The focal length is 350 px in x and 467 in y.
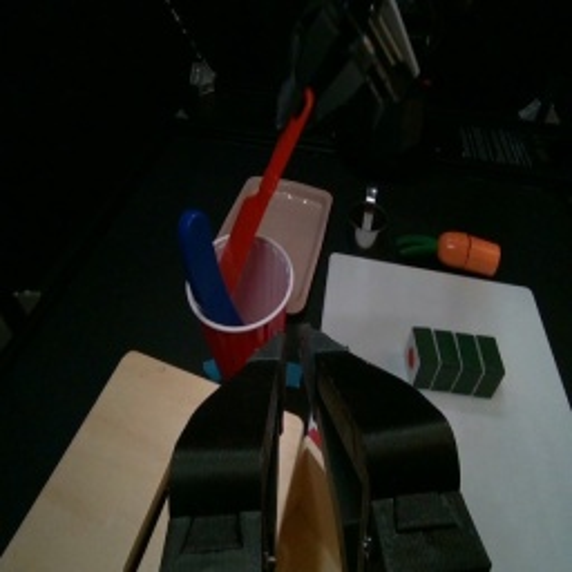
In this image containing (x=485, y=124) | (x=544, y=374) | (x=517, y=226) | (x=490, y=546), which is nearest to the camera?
(x=490, y=546)

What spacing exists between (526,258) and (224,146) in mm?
519

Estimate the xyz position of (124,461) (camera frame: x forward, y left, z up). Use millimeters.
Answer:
(226, 105, -84)

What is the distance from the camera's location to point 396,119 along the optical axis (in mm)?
572

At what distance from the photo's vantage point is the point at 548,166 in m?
0.63

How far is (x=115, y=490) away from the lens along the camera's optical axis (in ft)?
0.71

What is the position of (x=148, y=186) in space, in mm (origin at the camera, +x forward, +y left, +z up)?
(587, 231, 129)

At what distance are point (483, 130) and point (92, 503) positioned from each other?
2.532 ft

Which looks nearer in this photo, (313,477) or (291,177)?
(313,477)

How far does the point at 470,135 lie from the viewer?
677 mm

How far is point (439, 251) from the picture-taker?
1.608ft

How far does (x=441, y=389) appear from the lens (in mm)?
381

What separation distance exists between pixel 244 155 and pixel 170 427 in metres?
0.48

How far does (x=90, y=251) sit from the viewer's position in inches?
19.61

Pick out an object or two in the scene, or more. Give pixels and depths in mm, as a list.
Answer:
- pale pink tray (287, 224): 540 mm

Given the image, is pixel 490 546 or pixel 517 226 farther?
pixel 517 226

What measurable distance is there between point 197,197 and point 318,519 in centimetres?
42.2

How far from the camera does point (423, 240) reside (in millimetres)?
495
